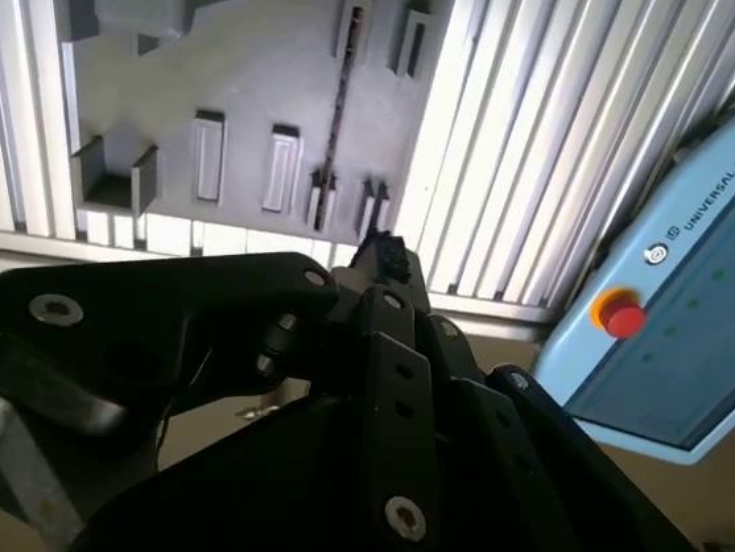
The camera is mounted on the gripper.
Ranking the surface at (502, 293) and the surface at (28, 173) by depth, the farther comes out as the surface at (502, 293).
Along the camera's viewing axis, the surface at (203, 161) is 34 centimetres out.
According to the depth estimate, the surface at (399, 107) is 33 centimetres from the camera.
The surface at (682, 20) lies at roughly 32 centimetres from the camera.
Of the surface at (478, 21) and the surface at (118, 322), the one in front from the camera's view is the surface at (118, 322).
